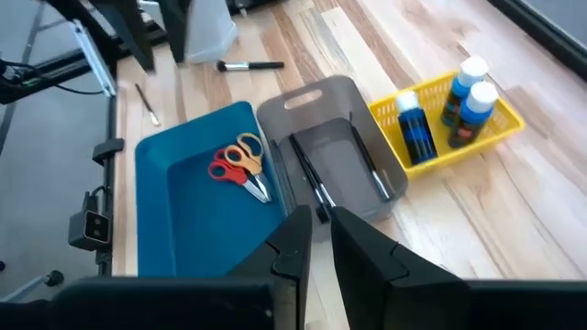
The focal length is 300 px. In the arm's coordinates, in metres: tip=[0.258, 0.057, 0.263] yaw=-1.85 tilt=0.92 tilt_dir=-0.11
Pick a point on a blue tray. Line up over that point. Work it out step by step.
Blue tray: at (174, 238)
Where the gripper would land: (354, 304)
Error right in the image ≈ -0.247 m
Error up in the image ≈ 0.091 m
Image right, in the arm's axes = (cos(yaw), sin(yaw)) = (cos(-1.85), sin(-1.85)) = (-0.276, -0.961)
Image up, in the arm's axes = (-sin(yaw), cos(yaw)) = (0.961, -0.276)
Move = error right × image right + error up × image up = -0.247 × (-0.276, -0.961) + 0.091 × (0.961, -0.276) = (0.156, 0.212) m
New position = tip + move = (0.258, 0.057) + (0.156, 0.212) = (0.414, 0.269) m
Distance to move = √(0.156² + 0.212²) = 0.263 m
Lined up before the move (within 0.02 m)? 0.263 ≥ 0.02, so no
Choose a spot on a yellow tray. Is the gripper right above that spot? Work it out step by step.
Yellow tray: at (495, 124)
Where the gripper would land: (354, 304)
Error right in the image ≈ 0.201 m
Error up in the image ≈ 0.203 m
Image right, in the arm's axes = (cos(yaw), sin(yaw)) = (cos(-1.85), sin(-1.85)) = (-0.276, -0.961)
Image up, in the arm's axes = (-sin(yaw), cos(yaw)) = (0.961, -0.276)
Move = error right × image right + error up × image up = 0.201 × (-0.276, -0.961) + 0.203 × (0.961, -0.276) = (0.140, -0.249) m
New position = tip + move = (0.258, 0.057) + (0.140, -0.249) = (0.398, -0.192) m
Distance to move = √(0.140² + (-0.249)²) = 0.286 m
Lined up (within 0.02 m)? 0.286 ≥ 0.02, so no
